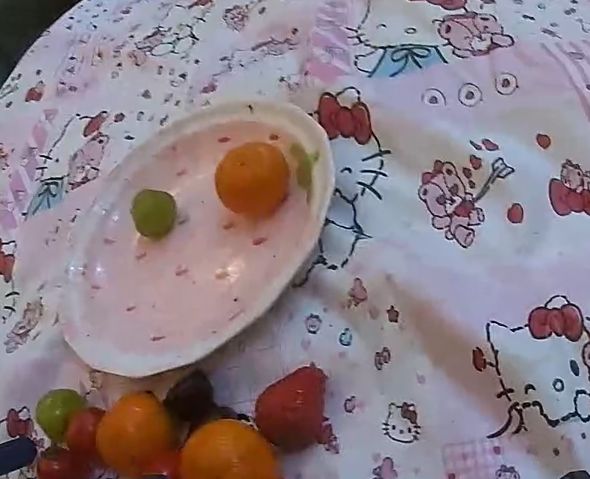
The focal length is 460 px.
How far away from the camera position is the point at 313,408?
0.593ft

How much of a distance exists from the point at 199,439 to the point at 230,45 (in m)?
0.35

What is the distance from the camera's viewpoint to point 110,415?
8.13 inches

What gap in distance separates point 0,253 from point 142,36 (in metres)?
0.30

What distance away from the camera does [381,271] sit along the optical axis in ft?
0.66

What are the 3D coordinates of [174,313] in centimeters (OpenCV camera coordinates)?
(-7.1, 4.1, 26.1)

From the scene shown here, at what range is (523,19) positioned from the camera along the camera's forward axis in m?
0.27

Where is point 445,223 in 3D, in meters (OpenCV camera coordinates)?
(0.073, -0.009, 0.218)

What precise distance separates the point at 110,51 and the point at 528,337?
54.4 centimetres

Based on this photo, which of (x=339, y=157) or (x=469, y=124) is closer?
(x=469, y=124)

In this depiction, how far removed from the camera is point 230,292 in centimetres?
25.5

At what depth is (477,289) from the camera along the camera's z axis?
179 millimetres

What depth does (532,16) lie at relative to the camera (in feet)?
0.88

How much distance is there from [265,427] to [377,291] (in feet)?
0.25

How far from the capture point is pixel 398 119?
0.25 metres

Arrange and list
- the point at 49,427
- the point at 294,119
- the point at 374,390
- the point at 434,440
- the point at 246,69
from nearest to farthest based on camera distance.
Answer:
the point at 434,440 < the point at 374,390 < the point at 49,427 < the point at 294,119 < the point at 246,69

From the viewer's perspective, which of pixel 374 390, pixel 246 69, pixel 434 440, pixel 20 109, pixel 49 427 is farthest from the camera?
pixel 20 109

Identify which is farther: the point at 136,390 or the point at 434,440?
the point at 136,390

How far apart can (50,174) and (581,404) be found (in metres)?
0.44

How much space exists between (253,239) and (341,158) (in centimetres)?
6.9

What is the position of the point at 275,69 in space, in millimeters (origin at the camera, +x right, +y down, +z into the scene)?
(-18, -134, 342)

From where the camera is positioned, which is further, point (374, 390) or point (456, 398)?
point (374, 390)

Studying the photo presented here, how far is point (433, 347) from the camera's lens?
17.4 centimetres
